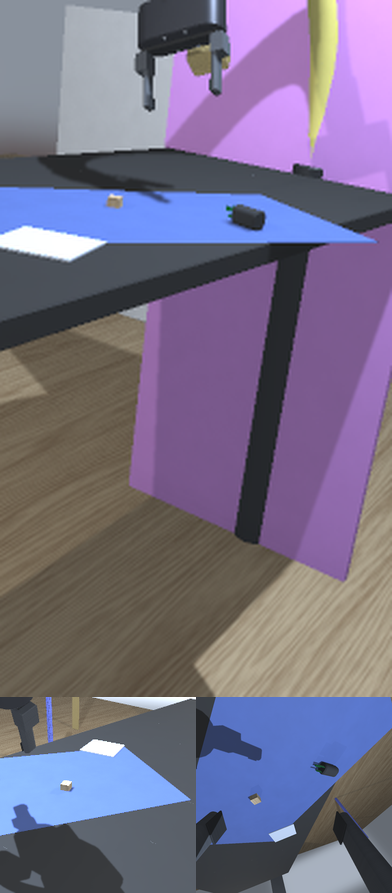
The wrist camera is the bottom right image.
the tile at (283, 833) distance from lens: 18 in
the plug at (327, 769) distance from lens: 10 in
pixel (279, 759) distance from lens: 9 in
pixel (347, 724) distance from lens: 9 in
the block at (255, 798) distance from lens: 10 in
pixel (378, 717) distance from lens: 9 in
